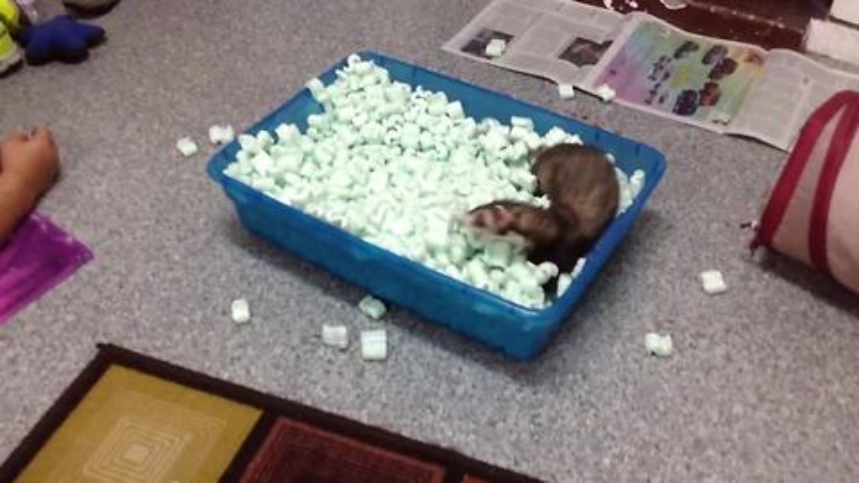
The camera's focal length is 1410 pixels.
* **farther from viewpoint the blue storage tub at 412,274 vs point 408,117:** point 408,117
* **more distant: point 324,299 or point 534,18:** point 534,18
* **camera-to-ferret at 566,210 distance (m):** 1.84
